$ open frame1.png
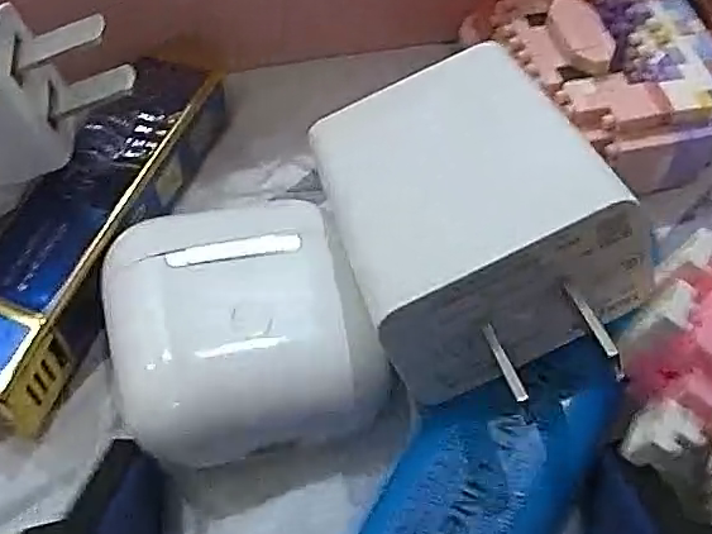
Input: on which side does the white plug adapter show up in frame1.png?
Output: right
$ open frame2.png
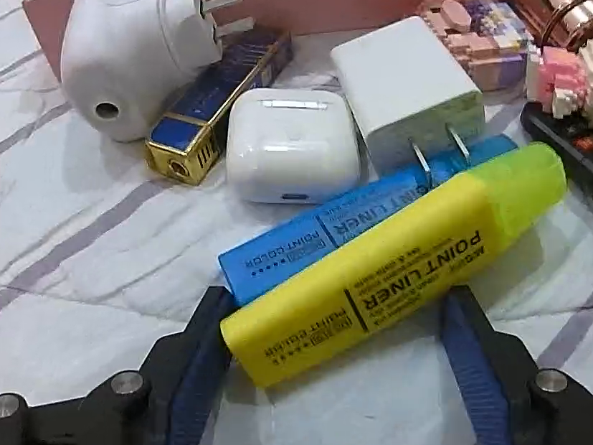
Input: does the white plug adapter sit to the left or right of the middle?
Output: left
